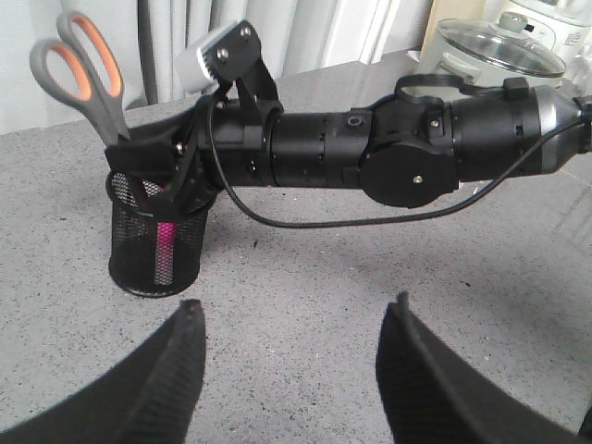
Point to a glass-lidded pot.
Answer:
(499, 51)

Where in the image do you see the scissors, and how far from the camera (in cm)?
(88, 75), 32.1 cm

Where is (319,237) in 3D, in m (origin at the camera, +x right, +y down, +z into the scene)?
(0.027, 0.039, 0.528)

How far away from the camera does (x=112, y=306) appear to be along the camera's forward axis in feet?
1.291

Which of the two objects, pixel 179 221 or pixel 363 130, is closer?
pixel 363 130

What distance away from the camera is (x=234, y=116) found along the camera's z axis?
319 millimetres

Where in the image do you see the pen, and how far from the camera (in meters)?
(167,248), 0.388 meters

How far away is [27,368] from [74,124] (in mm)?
336

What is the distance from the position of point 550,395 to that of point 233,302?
31.1cm

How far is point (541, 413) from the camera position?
416mm

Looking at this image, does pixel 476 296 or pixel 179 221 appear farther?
pixel 476 296

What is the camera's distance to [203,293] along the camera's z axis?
427 millimetres

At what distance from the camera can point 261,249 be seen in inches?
19.30

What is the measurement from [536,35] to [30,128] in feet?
3.519

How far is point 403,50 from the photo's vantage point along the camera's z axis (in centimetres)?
114.8

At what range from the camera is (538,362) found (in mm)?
461

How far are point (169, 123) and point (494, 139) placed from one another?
22.8 cm

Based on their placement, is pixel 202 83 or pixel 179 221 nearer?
pixel 202 83

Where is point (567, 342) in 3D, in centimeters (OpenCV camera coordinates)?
(28.9, 14.8, 49.1)

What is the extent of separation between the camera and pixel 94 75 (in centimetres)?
32.8

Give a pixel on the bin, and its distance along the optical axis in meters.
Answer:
[149, 251], 0.387 meters
